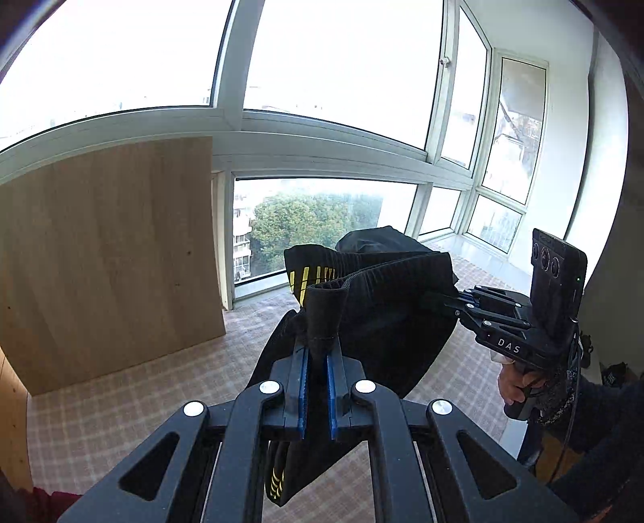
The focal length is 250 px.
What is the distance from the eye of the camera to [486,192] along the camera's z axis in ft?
4.504

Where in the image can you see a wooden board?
[100, 257]

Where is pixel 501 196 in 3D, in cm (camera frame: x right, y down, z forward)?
(125.7, -52.1, 129.8)

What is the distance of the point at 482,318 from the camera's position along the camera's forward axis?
0.177 meters

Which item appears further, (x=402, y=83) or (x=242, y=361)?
(x=402, y=83)

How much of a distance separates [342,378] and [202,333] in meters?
0.437

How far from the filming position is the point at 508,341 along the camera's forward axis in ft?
0.511

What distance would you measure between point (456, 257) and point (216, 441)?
4.158 feet

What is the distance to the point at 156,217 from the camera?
31.1 cm

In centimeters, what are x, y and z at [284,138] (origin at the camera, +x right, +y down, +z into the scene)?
(-6.4, -25.8, 42.5)

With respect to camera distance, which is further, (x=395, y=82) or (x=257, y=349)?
(x=395, y=82)

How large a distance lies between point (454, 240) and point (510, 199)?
0.581 metres

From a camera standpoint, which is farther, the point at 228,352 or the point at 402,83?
the point at 402,83

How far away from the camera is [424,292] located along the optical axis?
20.5cm

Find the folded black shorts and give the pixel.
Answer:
(374,314)

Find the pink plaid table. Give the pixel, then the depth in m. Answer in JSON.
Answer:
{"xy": [133, 398], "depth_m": 0.305}

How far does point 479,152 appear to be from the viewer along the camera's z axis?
1277mm

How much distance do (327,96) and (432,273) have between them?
52.4 centimetres

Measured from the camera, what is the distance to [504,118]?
3.523 feet

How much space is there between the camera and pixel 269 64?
365 millimetres
